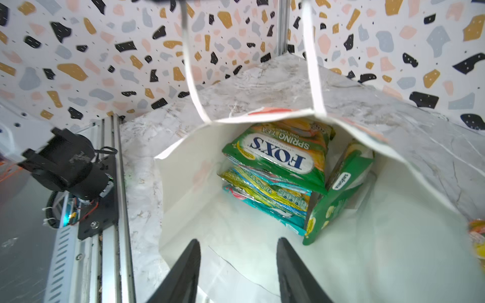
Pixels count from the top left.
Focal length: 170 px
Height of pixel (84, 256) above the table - 0.0 centimeters
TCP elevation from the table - 20.1 centimeters
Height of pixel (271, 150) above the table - 11.8 centimeters
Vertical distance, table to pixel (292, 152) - 11.6 centimeters
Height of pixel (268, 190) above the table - 7.7 centimeters
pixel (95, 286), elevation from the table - 0.0 centimeters
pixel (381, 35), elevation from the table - 11.2 centimeters
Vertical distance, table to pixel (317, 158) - 11.3 centimeters
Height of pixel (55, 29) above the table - 24.1 centimeters
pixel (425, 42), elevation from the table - 11.5 centimeters
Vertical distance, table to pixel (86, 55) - 17.4 centimeters
